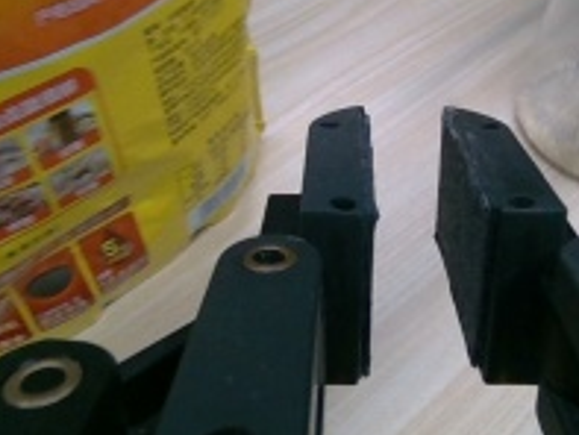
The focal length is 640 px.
When pixel (160, 19) and pixel (348, 348) are compared by distance to the camera, the closer is pixel (348, 348).
The real-world distance between pixel (160, 19) and pixel (283, 268) is approximately 3.5 in.
The photo places pixel (542, 371) at a depth of 3.2 in.
Pixel (283, 268) appears at a camera distance of 3.0 in.
Measured in 3D, the distance from pixel (139, 57) to pixel (348, 348) is 3.5 in.
